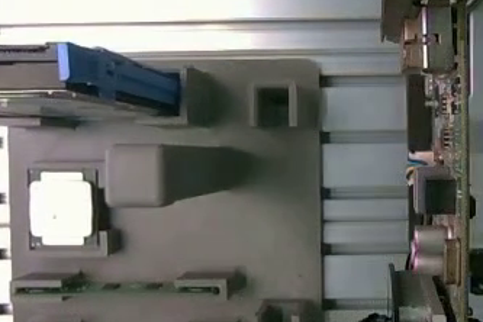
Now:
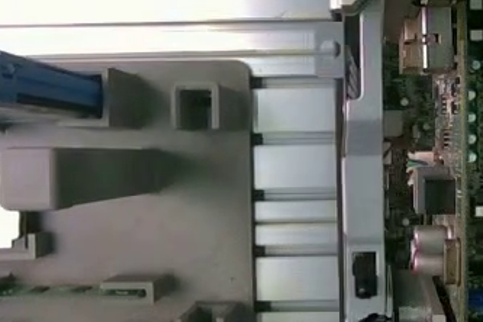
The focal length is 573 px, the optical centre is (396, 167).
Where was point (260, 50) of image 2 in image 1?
[331, 48]
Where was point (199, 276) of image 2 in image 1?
[268, 274]
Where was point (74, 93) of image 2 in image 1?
[158, 91]
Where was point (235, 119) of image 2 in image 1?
[306, 118]
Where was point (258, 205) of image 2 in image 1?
[327, 203]
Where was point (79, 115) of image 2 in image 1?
[155, 113]
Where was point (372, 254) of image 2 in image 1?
out of view
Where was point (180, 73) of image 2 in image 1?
[255, 71]
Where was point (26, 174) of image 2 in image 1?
[135, 171]
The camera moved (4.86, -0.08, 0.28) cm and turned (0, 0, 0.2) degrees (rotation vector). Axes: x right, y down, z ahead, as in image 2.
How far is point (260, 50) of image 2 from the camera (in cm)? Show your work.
In image 1: (331, 48)
Lens distortion: small
Corrected for the turn = (331, 48) rotated by (0, 0, -0.2) degrees = (331, 48)
Shift in x = 331 - 260 = 71 px
Pixels from centre = 331 - 396 = -65 px
Depth = (focal length · move right - pixels from centre · move ahead) / shift = (573 · 4.86 - (-65) · 0.28) / 71 = (2784.78 - (-18.2)) / 71 = 2802.98 / 71 = 39.5 cm
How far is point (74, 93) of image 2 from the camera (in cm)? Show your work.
In image 1: (158, 91)
Lens distortion: small
Corrected for the turn = (158, 91) rotated by (0, 0, -0.2) degrees = (158, 92)
Shift in x = 158 - 74 = 84 px
Pixels from centre = 158 - 396 = -238 px
Depth = (focal length · move right - pixels from centre · move ahead) / shift = (573 · 4.86 - (-238) · 0.28) / 84 = (2784.78 - (-66.64)) / 84 = 2851.42 / 84 = 33.9 cm
